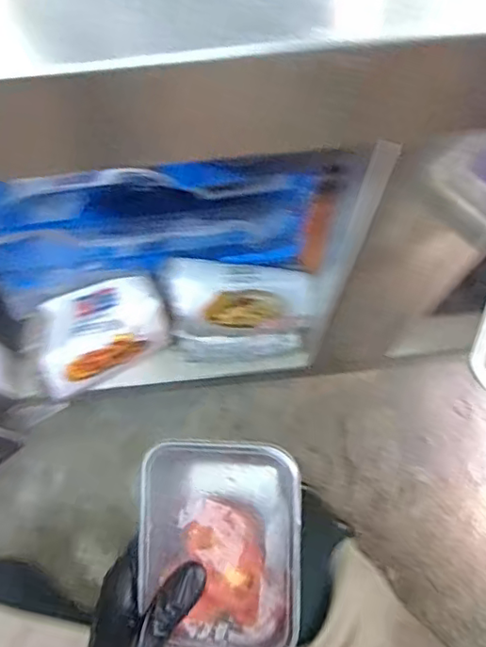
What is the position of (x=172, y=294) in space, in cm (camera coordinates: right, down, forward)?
(-7.7, -3.2, 63.3)

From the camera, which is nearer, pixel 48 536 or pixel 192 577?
pixel 192 577

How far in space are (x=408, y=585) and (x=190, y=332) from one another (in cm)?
51.9

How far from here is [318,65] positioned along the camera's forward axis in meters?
0.492

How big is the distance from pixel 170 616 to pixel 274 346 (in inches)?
16.44

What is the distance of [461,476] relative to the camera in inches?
35.48

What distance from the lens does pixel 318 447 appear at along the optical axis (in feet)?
2.975

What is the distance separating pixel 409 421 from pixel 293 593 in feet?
1.965

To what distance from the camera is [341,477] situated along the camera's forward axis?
899mm

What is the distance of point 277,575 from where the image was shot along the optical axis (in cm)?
36.8

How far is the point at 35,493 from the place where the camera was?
89.9 centimetres

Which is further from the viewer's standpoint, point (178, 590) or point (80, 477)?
point (80, 477)

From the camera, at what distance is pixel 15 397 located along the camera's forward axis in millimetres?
730

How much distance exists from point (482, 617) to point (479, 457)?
231mm

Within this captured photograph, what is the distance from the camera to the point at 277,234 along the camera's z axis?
1.946 feet

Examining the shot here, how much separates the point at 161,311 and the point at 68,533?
0.461 metres

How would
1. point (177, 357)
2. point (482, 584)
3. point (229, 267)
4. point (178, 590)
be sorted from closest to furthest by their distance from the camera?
point (178, 590) < point (229, 267) < point (177, 357) < point (482, 584)

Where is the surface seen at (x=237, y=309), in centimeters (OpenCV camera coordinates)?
(-0.6, -1.6, 64.7)

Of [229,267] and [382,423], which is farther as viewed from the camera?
[382,423]

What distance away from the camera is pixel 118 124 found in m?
0.510

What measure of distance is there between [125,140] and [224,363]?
335mm

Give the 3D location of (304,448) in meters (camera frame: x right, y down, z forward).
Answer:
(0.094, 0.191, 0.883)

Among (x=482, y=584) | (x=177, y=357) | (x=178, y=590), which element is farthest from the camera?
(x=482, y=584)
